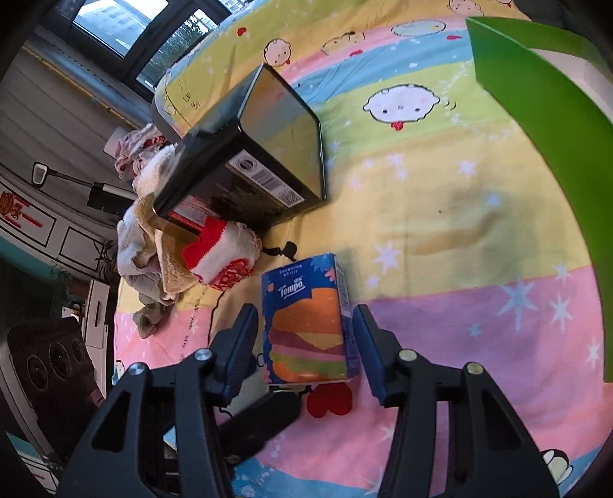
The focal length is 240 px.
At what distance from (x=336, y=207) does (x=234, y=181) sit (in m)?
0.08

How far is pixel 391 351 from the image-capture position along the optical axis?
77mm

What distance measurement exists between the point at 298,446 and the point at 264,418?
2.73 inches

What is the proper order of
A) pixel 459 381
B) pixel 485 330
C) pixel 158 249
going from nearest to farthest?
pixel 459 381, pixel 485 330, pixel 158 249

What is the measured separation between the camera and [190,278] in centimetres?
21.7

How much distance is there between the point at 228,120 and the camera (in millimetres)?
117

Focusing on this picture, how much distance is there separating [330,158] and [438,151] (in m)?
0.10

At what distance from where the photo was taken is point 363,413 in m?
0.10

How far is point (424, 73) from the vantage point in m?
0.18

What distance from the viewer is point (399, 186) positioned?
0.501 feet

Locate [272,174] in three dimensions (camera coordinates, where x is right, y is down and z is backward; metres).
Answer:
(-0.022, -0.047, -0.141)

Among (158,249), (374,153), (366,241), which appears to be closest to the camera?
(366,241)

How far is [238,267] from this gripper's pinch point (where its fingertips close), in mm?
75

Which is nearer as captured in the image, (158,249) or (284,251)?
(284,251)

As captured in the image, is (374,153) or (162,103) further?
(162,103)

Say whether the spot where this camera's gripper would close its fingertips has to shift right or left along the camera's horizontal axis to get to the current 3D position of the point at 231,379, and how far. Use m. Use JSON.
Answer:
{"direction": "left", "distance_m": 0.027}

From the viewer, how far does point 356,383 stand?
11.5 centimetres

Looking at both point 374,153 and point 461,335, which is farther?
point 374,153

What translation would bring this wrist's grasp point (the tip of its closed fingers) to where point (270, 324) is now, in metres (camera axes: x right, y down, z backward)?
(-0.023, 0.006, 0.000)

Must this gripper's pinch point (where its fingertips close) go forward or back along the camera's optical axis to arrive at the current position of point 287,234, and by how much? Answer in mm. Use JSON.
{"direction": "forward", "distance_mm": 62}

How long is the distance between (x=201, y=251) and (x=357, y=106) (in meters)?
0.21

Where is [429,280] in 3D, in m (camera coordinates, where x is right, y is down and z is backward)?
(0.068, 0.017, -0.119)

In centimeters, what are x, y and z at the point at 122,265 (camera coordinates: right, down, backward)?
(-21.6, 1.7, -21.1)

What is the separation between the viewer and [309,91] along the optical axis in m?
0.28

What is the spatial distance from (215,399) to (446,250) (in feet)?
0.44

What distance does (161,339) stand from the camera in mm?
245

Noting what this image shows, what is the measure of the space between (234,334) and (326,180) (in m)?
0.15
